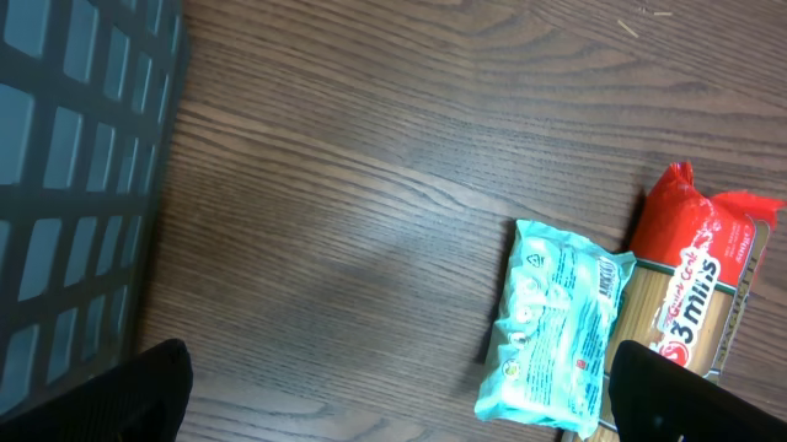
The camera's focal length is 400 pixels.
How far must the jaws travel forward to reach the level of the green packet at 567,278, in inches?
5.5 in.
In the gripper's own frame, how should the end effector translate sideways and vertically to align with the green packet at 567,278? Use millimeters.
Right 109 mm, then down 69 mm.
